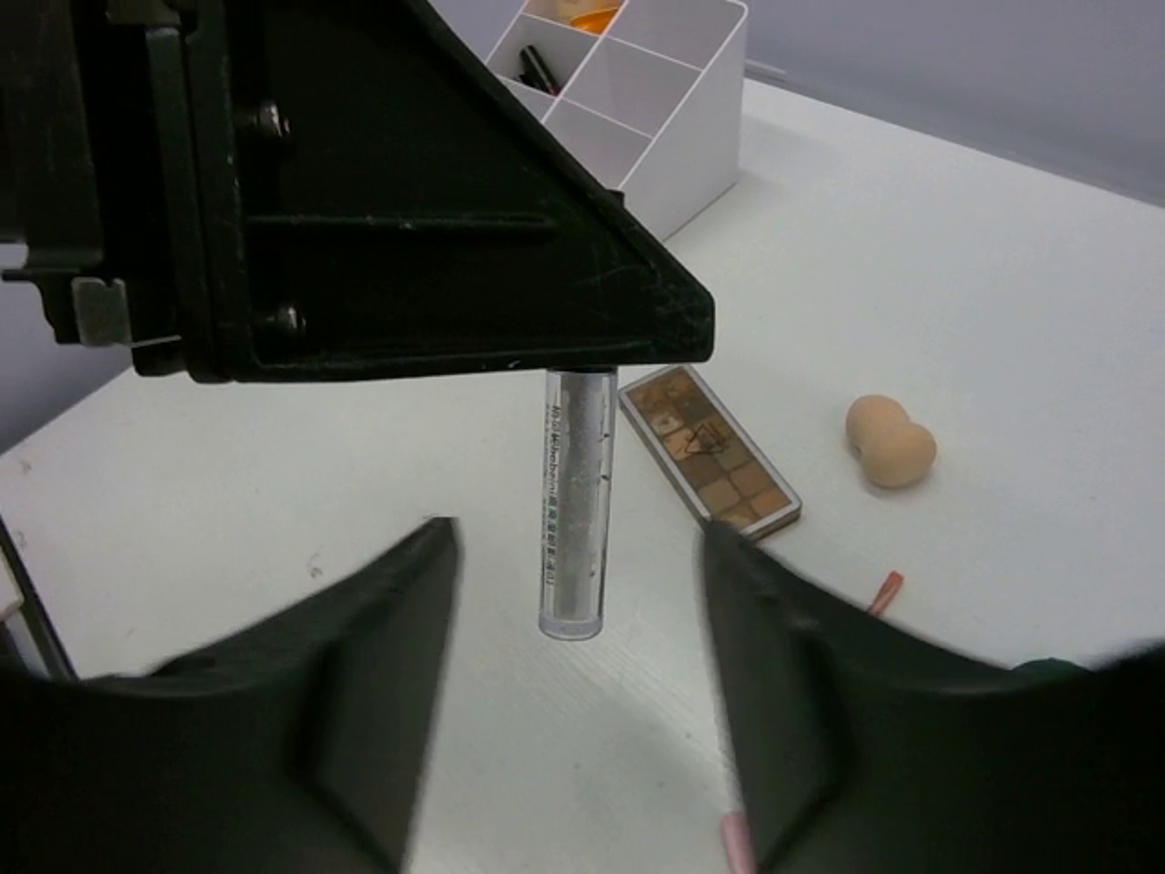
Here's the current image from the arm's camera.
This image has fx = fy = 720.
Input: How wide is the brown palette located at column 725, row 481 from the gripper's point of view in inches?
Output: About 2.1 in.
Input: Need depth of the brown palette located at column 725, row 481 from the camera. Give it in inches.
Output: Roughly 16.1 in from the viewpoint.
